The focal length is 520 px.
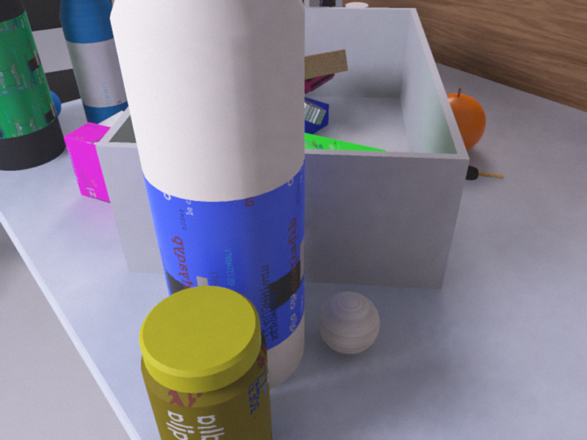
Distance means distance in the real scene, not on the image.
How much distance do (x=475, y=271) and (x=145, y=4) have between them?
0.338 metres

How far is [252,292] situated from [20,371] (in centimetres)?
133.9

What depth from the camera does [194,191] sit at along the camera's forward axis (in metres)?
0.248

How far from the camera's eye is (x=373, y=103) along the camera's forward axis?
0.705m

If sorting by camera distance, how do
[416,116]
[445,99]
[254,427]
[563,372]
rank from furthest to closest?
1. [416,116]
2. [445,99]
3. [563,372]
4. [254,427]

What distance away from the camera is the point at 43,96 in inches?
22.34

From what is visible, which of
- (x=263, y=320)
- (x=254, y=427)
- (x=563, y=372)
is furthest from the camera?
(x=563, y=372)

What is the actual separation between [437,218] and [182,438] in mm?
231

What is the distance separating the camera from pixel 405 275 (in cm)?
41.6

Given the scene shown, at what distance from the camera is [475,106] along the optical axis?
0.563 m

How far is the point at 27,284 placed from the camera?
5.389 ft

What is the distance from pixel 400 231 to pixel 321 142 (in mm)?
149

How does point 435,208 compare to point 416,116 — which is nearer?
point 435,208

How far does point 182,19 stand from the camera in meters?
0.204

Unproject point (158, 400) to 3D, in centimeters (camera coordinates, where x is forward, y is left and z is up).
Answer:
(23.8, 6.2, -8.2)

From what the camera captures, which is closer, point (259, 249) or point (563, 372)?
point (259, 249)

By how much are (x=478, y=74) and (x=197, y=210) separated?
68.5 centimetres

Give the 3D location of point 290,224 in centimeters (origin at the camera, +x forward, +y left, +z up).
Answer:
(28.2, 0.2, -0.3)

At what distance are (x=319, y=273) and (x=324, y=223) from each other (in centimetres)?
5.1

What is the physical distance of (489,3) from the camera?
2.468 feet

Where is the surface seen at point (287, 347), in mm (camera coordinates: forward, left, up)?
(335, 4, -82)

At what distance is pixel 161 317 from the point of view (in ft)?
0.812

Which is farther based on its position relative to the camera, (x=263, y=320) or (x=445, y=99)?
(x=445, y=99)
